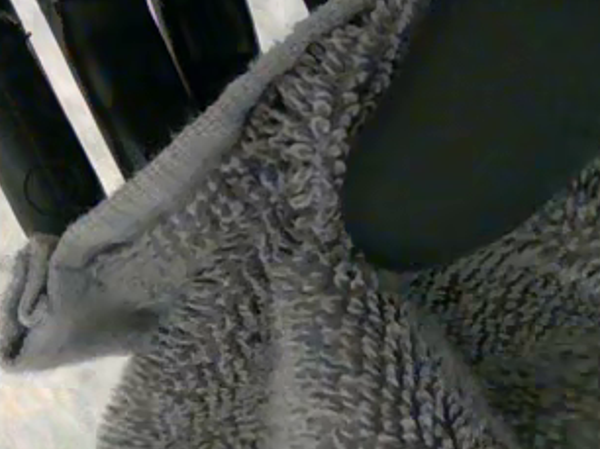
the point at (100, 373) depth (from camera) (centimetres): 60.9
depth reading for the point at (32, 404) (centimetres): 58.9
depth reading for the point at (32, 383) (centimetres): 58.9
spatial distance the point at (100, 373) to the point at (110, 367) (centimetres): 0.9
